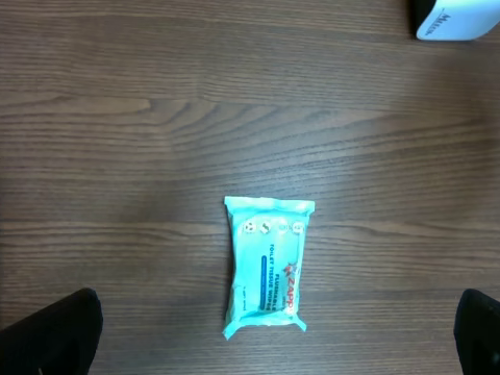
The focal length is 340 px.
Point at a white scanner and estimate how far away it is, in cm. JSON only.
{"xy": [452, 20], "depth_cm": 35.5}
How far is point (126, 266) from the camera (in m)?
0.320
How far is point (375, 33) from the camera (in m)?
0.380
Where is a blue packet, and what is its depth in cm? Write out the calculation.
Position in the image: (267, 220)
Endpoints: (268, 325), (269, 198)
Span in the image = sqrt((269 - 268)**2 + (325 - 198)**2) = 127 px
Real span ~ 12.0 cm
Depth = focal length * real span / span in the image = 340 * 12.0 / 127 = 32.1 cm
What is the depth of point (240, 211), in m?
0.329
